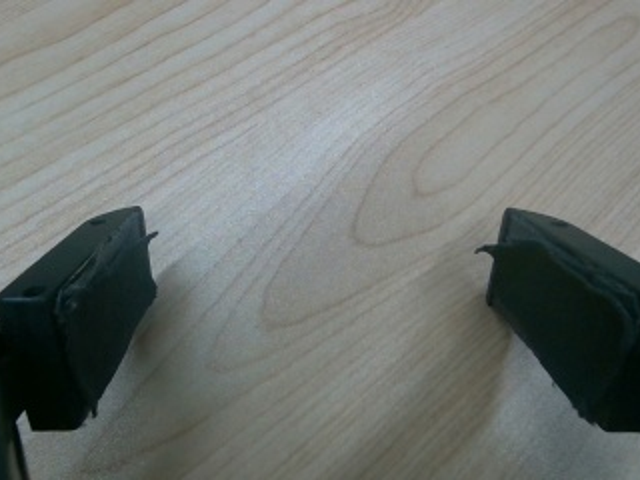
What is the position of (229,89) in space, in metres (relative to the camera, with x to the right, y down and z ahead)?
(-0.027, -0.044, 0.124)

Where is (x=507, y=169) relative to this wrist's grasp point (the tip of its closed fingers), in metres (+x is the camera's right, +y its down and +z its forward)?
(0.048, -0.026, 0.007)

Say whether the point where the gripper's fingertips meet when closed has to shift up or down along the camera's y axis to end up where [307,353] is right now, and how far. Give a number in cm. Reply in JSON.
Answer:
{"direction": "down", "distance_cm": 1.8}

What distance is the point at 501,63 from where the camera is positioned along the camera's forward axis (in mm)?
137

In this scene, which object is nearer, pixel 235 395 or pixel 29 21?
pixel 235 395

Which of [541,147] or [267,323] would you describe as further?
[541,147]

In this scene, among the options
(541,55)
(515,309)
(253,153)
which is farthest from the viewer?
(541,55)

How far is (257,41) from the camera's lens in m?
0.133

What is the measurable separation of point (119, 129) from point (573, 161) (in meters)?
0.125

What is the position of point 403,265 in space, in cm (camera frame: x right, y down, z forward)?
(2.0, 0.6, 10.6)

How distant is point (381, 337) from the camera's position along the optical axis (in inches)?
3.86

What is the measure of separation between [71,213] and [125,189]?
1.4 centimetres

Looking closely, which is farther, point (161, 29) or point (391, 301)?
point (161, 29)

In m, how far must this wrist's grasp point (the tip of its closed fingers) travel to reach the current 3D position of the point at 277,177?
0.026

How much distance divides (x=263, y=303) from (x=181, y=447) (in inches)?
1.34

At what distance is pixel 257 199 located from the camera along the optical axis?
110 mm

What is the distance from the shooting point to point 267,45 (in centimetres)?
13.3

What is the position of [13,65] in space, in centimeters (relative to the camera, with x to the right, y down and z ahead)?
(-9.2, -5.2, 12.2)

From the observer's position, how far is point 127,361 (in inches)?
3.59

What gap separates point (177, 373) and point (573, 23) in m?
0.161

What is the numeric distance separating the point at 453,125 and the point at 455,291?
0.050 metres

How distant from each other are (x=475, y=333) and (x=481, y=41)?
94 mm

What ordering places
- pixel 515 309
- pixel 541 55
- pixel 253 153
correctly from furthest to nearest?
pixel 541 55 > pixel 253 153 > pixel 515 309

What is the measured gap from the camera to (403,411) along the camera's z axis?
0.092m

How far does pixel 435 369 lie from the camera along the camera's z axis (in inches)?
3.79

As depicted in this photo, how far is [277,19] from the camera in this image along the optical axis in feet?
0.453

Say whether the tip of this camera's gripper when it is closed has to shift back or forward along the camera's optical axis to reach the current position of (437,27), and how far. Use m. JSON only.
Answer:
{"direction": "forward", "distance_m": 0.029}
